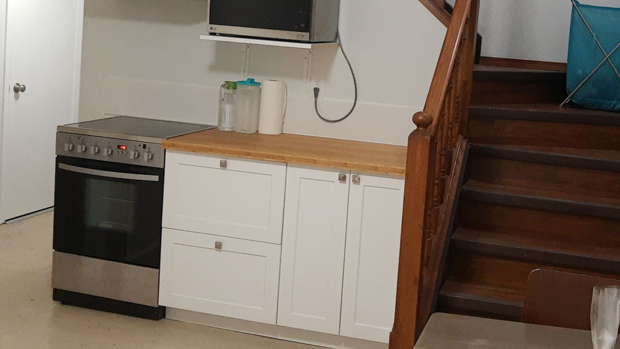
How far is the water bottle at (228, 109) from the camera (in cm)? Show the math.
Edges: (228, 80), (225, 131)
Real span ≈ 27.4 cm
Span in the image = √((228 − 225)² + (131 − 80)²) = 51 px
Focal length ≈ 770 px
Distance = focal length × real span / span in the image = 770 × 27.4 / 51 = 413.7 cm
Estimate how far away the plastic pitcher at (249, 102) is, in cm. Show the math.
Edges: (249, 78), (246, 133)
Real span ≈ 30.0 cm
Span in the image = √((249 − 246)² + (133 − 78)²) = 55 px
Distance = focal length × real span / span in the image = 770 × 30.0 / 55 = 420.0 cm
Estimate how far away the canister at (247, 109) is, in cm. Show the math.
Edges: (249, 78), (245, 133)
Real span ≈ 29.9 cm
Span in the image = √((249 − 245)² + (133 − 78)²) = 55 px
Distance = focal length × real span / span in the image = 770 × 29.9 / 55 = 418.6 cm
